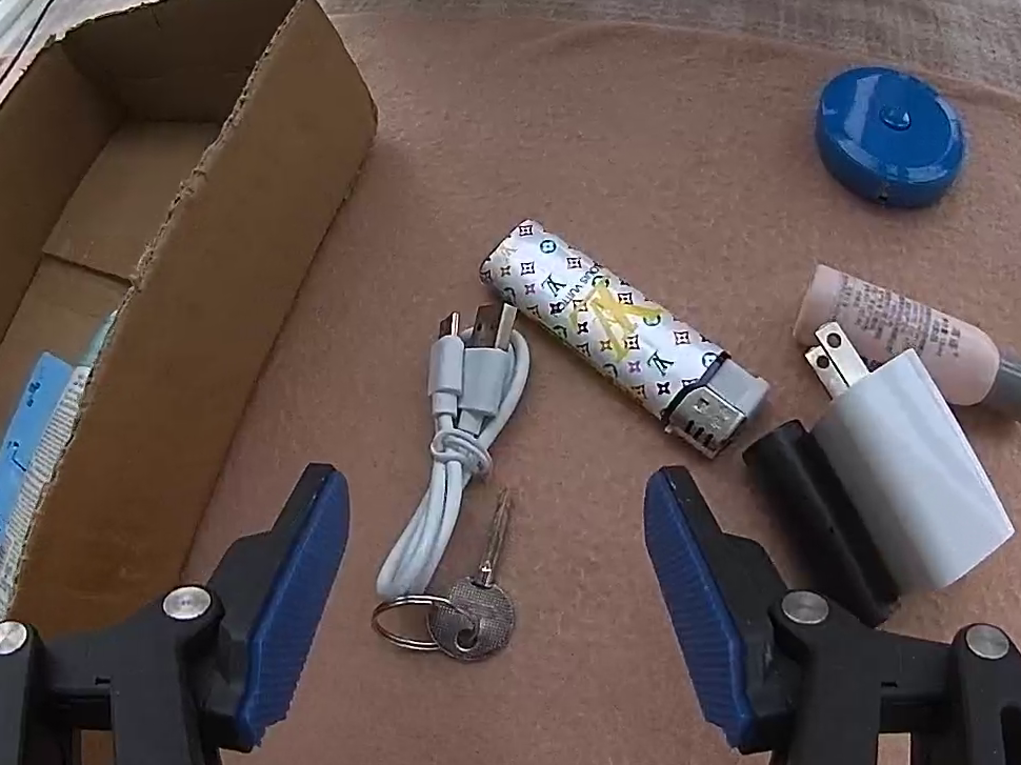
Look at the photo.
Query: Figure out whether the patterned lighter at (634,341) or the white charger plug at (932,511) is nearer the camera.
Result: white charger plug
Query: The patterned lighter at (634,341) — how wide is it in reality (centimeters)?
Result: 2
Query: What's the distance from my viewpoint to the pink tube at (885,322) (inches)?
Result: 5
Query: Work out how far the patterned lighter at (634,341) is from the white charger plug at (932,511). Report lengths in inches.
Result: 3
